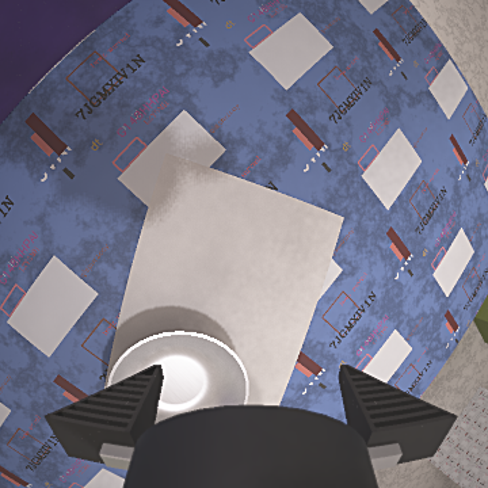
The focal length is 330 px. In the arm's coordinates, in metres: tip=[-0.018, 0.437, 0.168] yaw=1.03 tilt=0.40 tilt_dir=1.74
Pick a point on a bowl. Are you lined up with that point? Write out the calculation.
Bowl: at (187, 372)
Where the gripper would land: (190, 277)
Error right in the picture ≈ -0.009 m
Error up in the picture ≈ -0.104 m
Picture right, in the arm's axes = (cos(yaw), sin(yaw)) = (cos(1.03), sin(1.03)) = (0.515, 0.857)
Picture up, in the arm's axes = (-sin(yaw), cos(yaw)) = (-0.857, 0.515)
Move = error right × picture right + error up × picture up = -0.009 × (0.515, 0.857) + (-0.104) × (-0.857, 0.515) = (0.084, -0.061) m
New position = tip + move = (-0.018, 0.437) + (0.084, -0.061) = (0.066, 0.376) m
Distance to move = √(0.084² + (-0.061)²) = 0.104 m
Lined up (within 0.02 m)? 0.104 ≥ 0.02, so no
